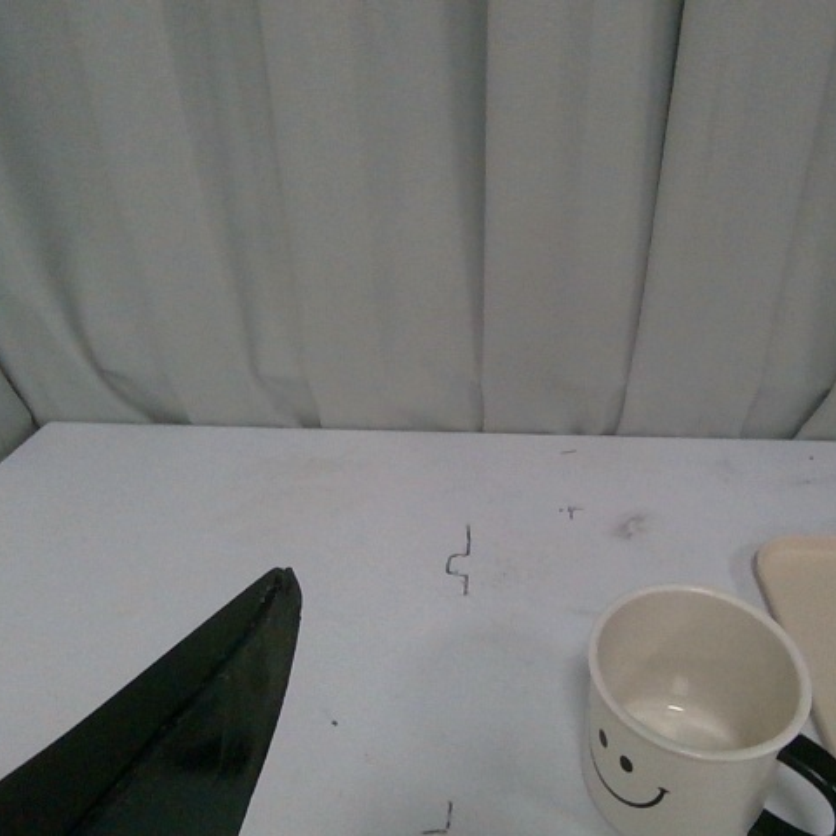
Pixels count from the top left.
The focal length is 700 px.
- measured fingertip distance to the mug @ (702, 687): 0.315 m
- the handle @ (803, 756) lateral side: right
- EE vertical move in image to aim at the handle @ (803, 756): down
